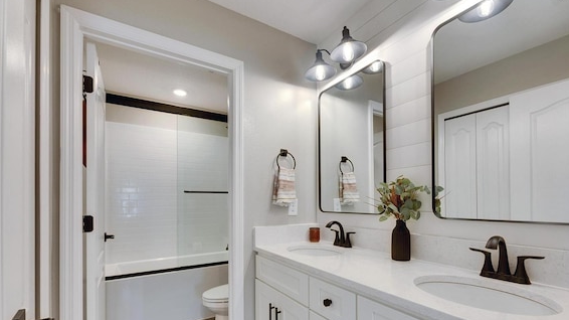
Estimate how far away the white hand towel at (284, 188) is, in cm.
190.2
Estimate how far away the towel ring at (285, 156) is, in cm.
195.8
